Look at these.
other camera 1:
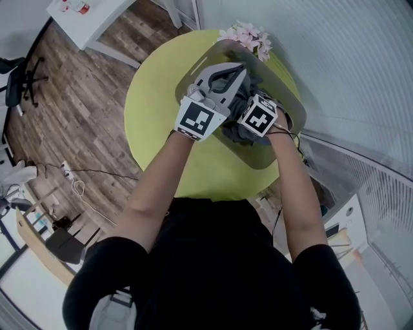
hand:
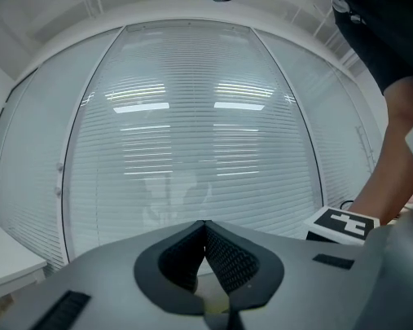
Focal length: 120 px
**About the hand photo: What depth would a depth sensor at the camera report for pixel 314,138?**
49.5 centimetres.

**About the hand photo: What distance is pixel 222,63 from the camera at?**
53.1 centimetres.

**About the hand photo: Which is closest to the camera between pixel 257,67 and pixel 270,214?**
Pixel 270,214.

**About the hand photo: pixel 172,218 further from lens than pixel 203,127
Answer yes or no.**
No.

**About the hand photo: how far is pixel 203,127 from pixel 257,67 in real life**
52.8 centimetres.

